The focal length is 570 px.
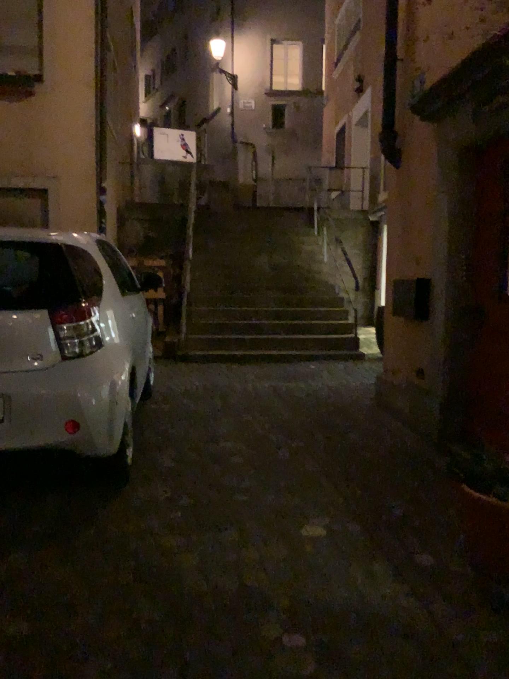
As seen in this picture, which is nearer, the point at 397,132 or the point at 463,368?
the point at 463,368

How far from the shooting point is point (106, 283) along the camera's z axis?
327 centimetres

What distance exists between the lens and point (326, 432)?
163 inches

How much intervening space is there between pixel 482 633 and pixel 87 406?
1938 mm

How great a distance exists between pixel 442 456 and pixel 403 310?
1.29m

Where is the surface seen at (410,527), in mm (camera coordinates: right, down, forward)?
(756, 939, 2715)

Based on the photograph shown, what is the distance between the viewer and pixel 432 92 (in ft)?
7.59

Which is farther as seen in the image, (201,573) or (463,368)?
(463,368)

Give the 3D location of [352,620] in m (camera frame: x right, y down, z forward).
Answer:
(0.36, 1.05, 2.05)

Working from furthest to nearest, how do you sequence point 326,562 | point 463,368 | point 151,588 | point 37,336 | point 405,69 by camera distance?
point 405,69
point 463,368
point 37,336
point 326,562
point 151,588

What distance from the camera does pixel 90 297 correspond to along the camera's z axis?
3102 millimetres

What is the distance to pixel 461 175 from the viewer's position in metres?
3.74

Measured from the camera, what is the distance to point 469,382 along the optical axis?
3738mm

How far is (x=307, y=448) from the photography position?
3807mm

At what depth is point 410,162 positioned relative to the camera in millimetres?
4289

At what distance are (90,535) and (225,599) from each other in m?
0.82

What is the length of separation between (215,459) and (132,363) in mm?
1433

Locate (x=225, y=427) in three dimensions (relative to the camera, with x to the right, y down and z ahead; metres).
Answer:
(-0.21, 0.72, 4.28)

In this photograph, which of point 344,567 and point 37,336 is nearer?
point 344,567

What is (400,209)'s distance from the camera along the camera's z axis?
4.50 m

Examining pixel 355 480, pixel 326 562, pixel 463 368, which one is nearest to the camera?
pixel 326 562

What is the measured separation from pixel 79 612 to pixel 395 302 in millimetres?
3336

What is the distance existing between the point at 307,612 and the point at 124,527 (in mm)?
1038
